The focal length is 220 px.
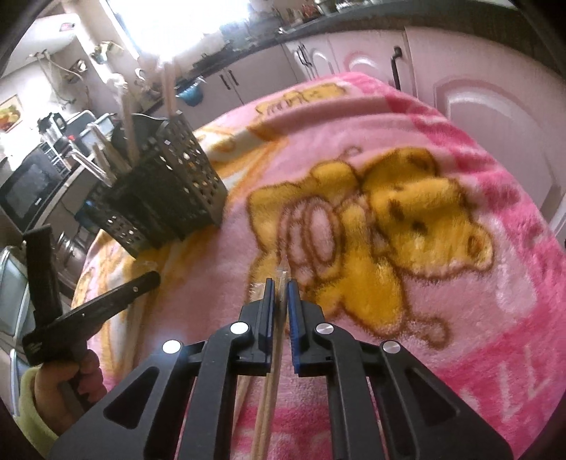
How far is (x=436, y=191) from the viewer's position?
0.149 m

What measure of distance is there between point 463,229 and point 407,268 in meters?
0.062

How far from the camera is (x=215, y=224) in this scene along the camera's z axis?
22.7 centimetres

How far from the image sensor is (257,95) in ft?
4.154

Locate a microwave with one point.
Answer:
[28, 191]

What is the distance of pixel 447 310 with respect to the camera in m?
0.101

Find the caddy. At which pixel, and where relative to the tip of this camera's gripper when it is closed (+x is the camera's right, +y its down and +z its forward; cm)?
[166,198], offset (-12.2, -7.2, 7.7)

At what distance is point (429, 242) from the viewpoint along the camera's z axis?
13.4 cm

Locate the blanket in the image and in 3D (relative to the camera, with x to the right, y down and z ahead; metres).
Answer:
(407, 219), at (0.099, -0.010, 0.150)

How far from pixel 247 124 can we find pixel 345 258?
37.5cm

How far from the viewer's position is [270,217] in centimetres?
21.2

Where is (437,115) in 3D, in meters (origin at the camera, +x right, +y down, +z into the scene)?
(0.221, -0.166, 0.214)

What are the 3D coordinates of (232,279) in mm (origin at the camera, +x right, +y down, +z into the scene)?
(-42, 41, 184)

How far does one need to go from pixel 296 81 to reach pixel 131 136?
1429 millimetres

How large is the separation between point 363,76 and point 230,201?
1.474 ft

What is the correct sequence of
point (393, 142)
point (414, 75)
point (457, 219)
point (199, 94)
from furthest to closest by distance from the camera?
point (199, 94), point (414, 75), point (393, 142), point (457, 219)

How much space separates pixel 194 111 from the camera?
4.139ft

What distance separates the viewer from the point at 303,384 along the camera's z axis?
0.111m

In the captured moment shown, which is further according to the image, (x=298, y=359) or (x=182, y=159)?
(x=182, y=159)

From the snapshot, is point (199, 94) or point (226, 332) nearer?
point (226, 332)
